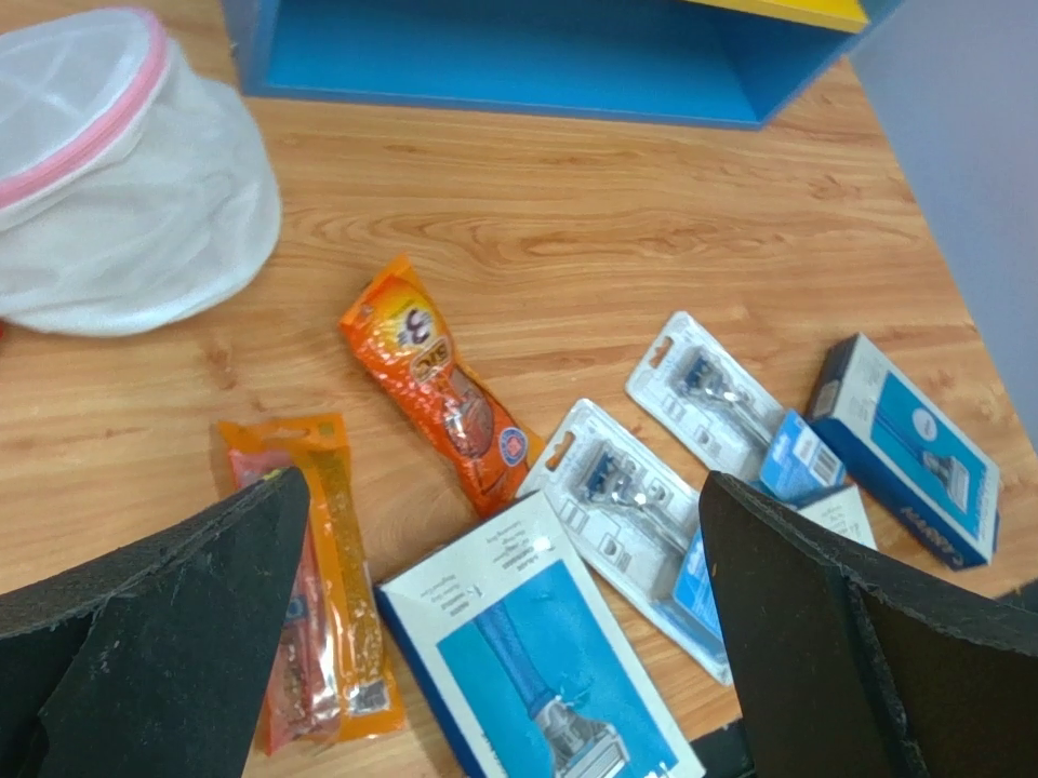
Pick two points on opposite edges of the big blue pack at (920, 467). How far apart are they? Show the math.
True size ≈ 20.6 cm
Edge pixels: (822, 370), (996, 542)
Size in pixels = √((996 − 822)² + (542 − 370)²) = 245 px
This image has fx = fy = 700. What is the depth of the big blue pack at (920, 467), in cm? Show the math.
Distance from the camera = focal length × true size ÷ size in pixels = 700 × 20.6 ÷ 245 = 58.9 cm
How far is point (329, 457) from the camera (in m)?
0.392
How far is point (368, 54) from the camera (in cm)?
51.9
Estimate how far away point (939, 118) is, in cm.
80.5
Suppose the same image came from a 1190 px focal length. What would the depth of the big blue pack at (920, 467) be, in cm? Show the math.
Distance from the camera = focal length × true size ÷ size in pixels = 1190 × 20.6 ÷ 245 = 100.1 cm
